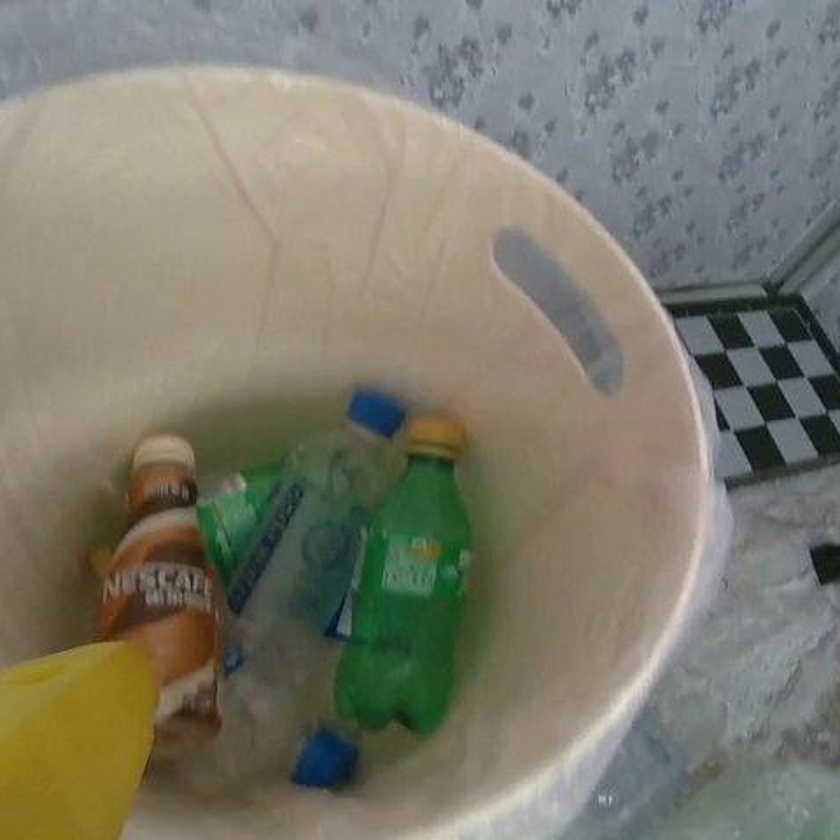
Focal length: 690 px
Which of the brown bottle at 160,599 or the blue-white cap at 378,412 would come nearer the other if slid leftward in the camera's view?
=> The blue-white cap.
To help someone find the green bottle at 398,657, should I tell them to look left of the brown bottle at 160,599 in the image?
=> No.
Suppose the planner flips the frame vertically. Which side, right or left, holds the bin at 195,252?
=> Left.
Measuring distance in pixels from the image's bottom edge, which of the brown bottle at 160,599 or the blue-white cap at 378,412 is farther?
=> The blue-white cap.
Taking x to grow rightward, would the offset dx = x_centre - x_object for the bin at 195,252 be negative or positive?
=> Positive.
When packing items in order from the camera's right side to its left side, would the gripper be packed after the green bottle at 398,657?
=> No.
